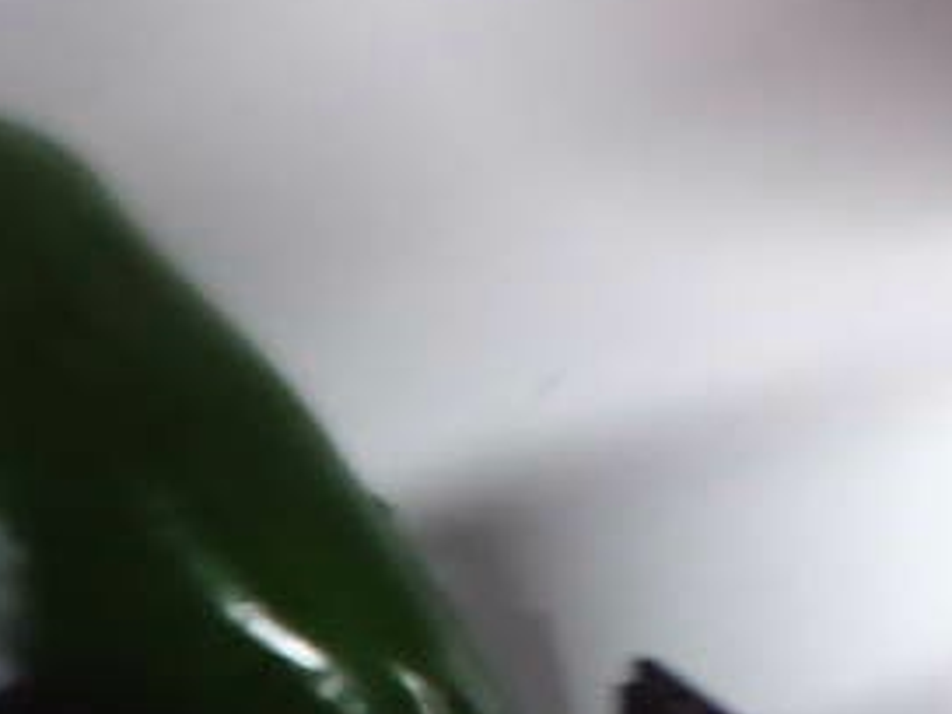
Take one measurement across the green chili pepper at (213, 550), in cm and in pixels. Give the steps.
Real size ≈ 2.7 cm
Opposite edges: (47, 702), (332, 443)
Size in the image = √((332 - 47)² + (702 - 443)²) = 385 px
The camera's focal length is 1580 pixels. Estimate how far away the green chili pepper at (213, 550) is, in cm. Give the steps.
Distance from the camera = focal length × real size / size in the image = 1580 × 2.7 / 385 = 11.1 cm
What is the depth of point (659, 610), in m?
0.141
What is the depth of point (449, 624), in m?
0.113
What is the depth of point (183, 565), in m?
0.106
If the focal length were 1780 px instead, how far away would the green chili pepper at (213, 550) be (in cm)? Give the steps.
Distance from the camera = focal length × real size / size in the image = 1780 × 2.7 / 385 = 12.5 cm
